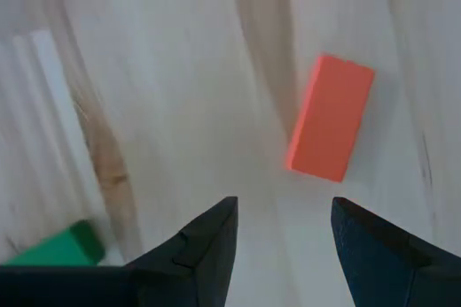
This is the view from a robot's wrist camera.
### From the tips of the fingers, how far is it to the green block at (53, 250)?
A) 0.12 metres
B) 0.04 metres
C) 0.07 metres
A)

